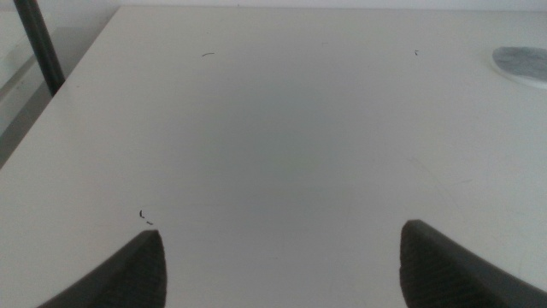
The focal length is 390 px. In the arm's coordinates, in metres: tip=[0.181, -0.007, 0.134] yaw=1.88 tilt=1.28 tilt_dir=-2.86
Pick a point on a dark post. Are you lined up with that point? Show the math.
Dark post: at (38, 47)
Spot straight below the gripper: below the picture
Offset right in the picture ≈ -0.225 m
Offset up in the picture ≈ 0.291 m
Picture right, in the arm's axes = (cos(yaw), sin(yaw)) = (cos(1.88), sin(1.88)) = (-0.304, 0.953)
Picture up, in the arm's axes = (-sin(yaw), cos(yaw)) = (-0.953, -0.304)
Move = offset right × picture right + offset up × picture up = -0.225 × (-0.304, 0.953) + 0.291 × (-0.953, -0.304) = (-0.209, -0.303) m
Goal = tip + move = (0.181, -0.007) + (-0.209, -0.303) = (-0.028, -0.310) m
Length of the move = √((-0.209)² + (-0.303)²) = 0.368 m
Lined up (within 0.02 m)? 0.368 ≥ 0.02, so no
